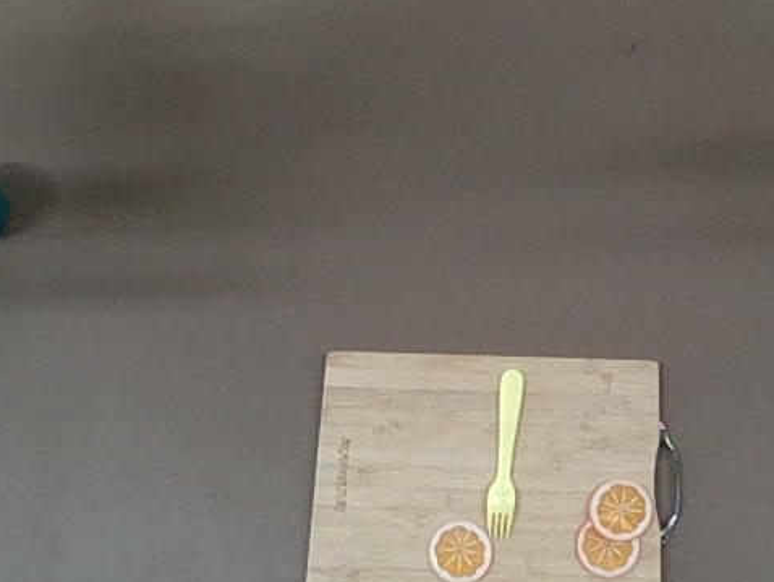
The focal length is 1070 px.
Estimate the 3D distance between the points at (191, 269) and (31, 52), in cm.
33.0
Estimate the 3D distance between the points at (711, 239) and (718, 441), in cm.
20.7
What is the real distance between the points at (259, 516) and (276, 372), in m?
0.14
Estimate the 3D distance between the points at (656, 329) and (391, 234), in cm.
29.3
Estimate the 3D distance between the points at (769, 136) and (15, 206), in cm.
81.7
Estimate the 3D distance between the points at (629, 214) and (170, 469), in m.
0.53
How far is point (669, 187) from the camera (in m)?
1.14
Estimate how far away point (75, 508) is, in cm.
103.1
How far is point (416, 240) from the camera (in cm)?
112.2
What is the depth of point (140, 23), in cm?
122.1
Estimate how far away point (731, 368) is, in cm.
106.5
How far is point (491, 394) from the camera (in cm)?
104.1
